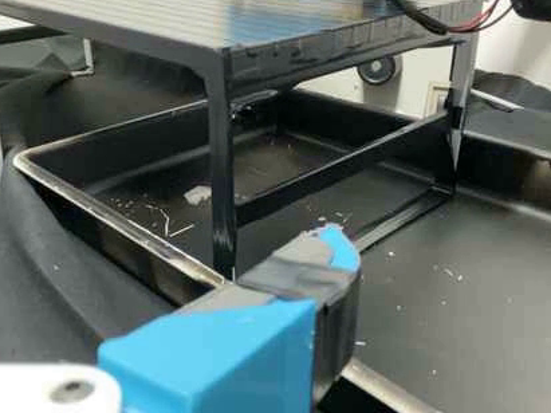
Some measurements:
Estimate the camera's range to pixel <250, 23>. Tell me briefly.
Estimated at 0.303 meters.
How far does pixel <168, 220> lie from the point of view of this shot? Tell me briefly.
Roughly 0.422 meters from the viewpoint.
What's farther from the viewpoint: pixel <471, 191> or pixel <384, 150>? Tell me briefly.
My answer is pixel <471, 191>.
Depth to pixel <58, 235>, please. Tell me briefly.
Roughly 0.356 meters.
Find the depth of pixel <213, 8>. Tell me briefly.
Its depth is about 0.348 meters.
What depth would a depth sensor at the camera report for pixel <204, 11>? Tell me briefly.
It's about 0.338 meters away.
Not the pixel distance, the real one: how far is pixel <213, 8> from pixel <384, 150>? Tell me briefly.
Around 0.135 meters, point to point.
